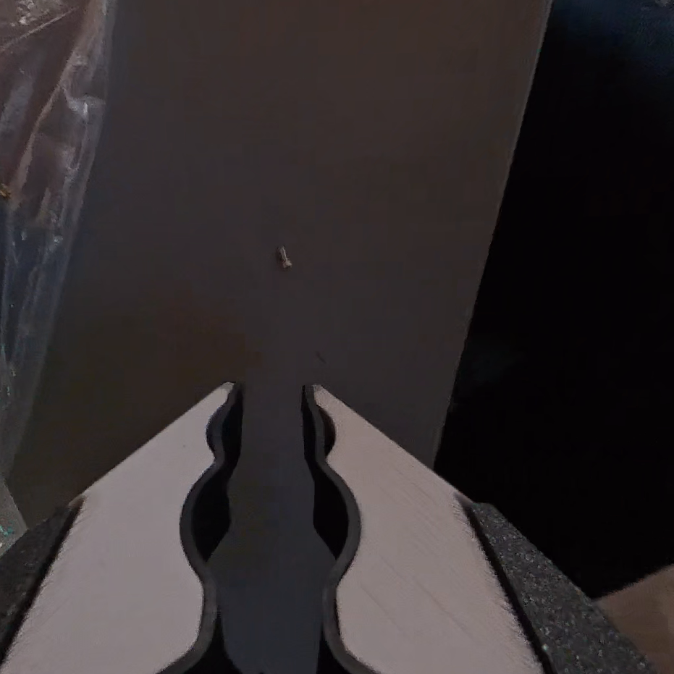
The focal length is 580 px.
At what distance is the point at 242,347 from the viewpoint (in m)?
0.180

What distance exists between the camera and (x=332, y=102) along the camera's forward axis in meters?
0.209

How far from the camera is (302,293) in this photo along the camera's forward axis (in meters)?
0.186

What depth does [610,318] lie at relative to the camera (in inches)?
11.23

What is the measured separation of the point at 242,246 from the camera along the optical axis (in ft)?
0.630

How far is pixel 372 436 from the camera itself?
0.112 meters

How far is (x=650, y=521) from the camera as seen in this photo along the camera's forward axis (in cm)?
26.0

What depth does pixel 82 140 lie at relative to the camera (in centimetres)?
20.4
